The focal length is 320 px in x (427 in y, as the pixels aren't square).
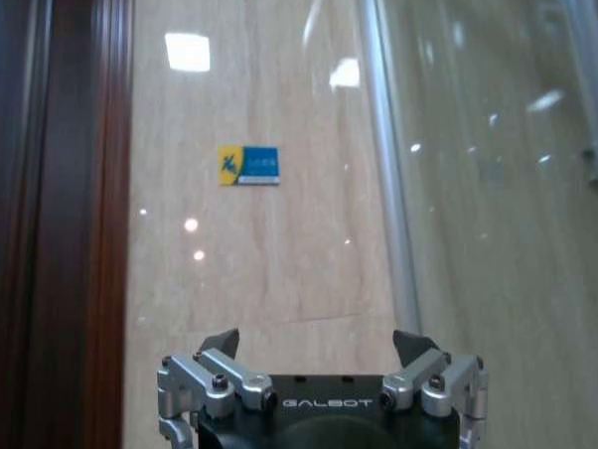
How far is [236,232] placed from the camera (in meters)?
0.76

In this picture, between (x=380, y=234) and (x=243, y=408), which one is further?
(x=380, y=234)

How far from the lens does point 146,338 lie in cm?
67.5

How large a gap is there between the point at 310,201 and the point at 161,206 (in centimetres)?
35.2

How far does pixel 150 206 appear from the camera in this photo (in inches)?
28.75

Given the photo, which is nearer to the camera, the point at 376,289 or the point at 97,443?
the point at 97,443

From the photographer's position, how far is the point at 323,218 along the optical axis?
816 millimetres

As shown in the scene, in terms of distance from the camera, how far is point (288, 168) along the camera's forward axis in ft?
2.70

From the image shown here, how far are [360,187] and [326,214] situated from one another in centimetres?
11.0

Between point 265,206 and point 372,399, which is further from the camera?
point 265,206

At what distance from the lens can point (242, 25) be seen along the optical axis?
0.88 meters

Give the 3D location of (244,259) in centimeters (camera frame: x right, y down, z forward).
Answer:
(-12.5, 6.1, 75.3)

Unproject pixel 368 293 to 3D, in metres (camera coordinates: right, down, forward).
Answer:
(0.166, 0.124, 0.775)

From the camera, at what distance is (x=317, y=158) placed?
2.773 ft

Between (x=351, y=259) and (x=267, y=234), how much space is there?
21.2 centimetres

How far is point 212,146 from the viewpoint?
2.596 ft

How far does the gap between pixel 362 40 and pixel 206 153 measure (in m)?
0.52

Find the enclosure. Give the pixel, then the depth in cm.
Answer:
[391, 189], 84.2 cm
